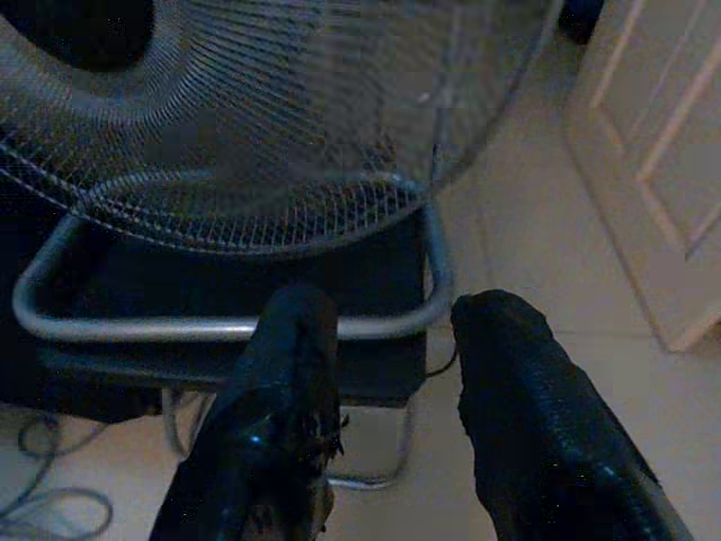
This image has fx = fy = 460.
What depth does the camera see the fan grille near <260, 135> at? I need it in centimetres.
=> 26.8 cm
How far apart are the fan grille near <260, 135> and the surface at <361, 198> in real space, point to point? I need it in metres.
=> 0.069 m
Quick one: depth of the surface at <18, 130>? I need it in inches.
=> 12.0 in
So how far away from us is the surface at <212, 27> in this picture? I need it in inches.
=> 9.5 in
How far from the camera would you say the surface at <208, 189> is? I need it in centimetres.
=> 31.2 cm
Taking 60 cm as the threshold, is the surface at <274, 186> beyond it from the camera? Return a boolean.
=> False
